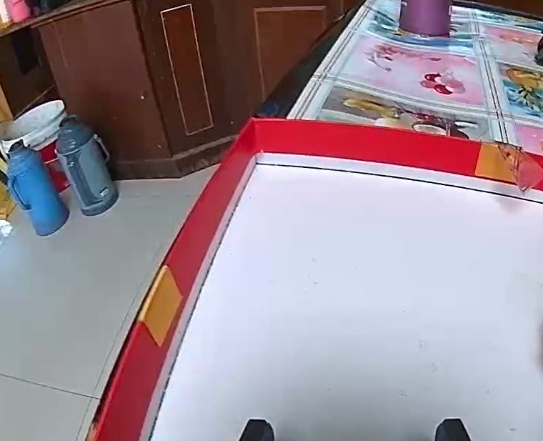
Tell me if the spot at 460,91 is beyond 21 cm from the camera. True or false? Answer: true
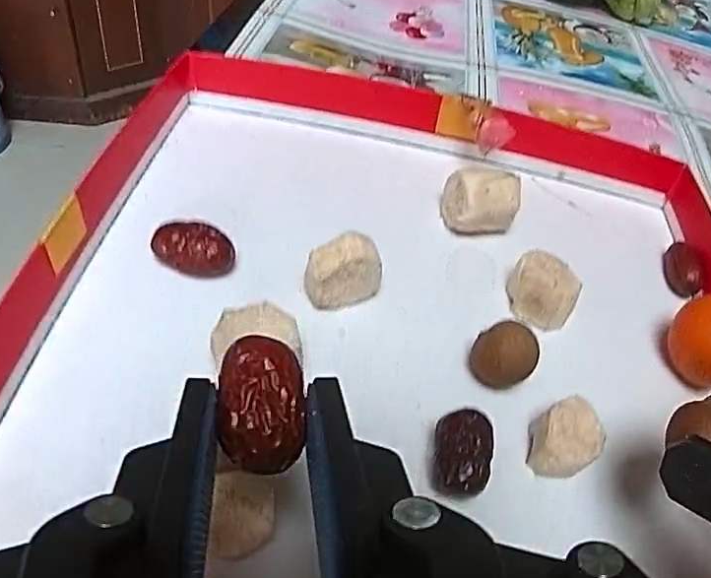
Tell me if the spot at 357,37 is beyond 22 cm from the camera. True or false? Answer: true
